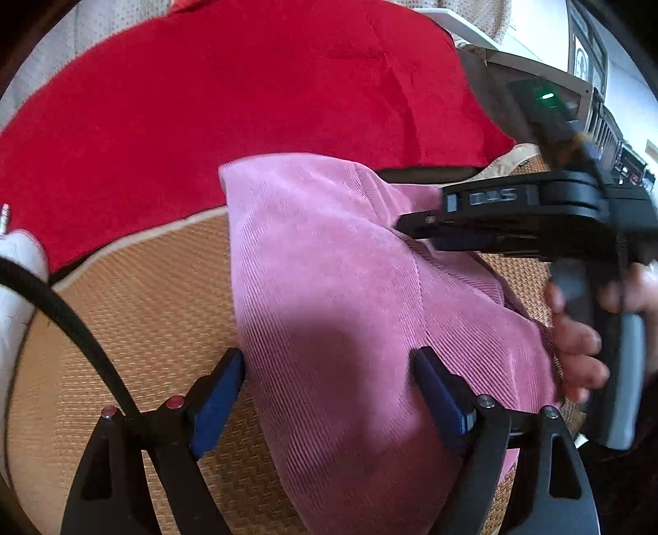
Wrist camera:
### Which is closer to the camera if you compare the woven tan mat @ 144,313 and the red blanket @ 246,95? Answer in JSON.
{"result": "woven tan mat"}

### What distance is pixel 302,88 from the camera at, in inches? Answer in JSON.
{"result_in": 14.5}

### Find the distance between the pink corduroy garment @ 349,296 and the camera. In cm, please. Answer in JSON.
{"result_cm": 11.7}

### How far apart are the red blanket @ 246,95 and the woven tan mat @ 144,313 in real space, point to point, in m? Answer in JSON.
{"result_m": 0.399}

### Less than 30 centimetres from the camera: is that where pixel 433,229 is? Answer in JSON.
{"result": true}

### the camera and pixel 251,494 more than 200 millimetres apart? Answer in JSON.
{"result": false}

